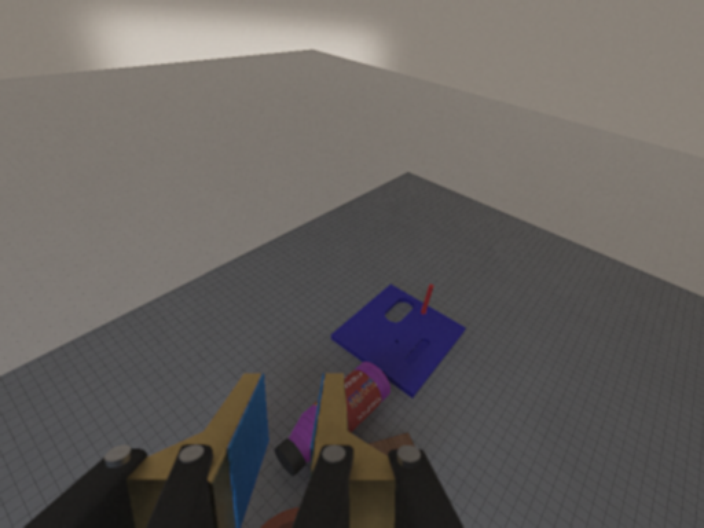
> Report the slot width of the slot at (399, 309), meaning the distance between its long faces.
2.6 cm.
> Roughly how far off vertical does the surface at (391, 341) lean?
90°.
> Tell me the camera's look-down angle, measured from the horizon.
39°.
